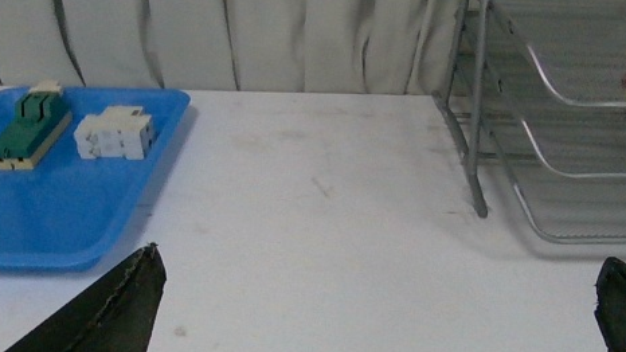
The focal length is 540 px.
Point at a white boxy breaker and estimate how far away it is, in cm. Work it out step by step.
Location: (114, 135)
Edge pixels: (74, 133), (155, 133)
Size in pixels = 155 - 74 = 81 px
Actual size: about 8.7 cm
Depth = focal length * actual size / size in pixels = 540 * 8.7 / 81 = 58.0 cm
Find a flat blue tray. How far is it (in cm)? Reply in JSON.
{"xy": [15, 186], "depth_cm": 56.3}
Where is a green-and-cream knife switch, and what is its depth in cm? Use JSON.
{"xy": [30, 128], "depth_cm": 61.2}
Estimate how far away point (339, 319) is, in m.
0.421
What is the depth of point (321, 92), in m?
0.755
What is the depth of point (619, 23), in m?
0.686
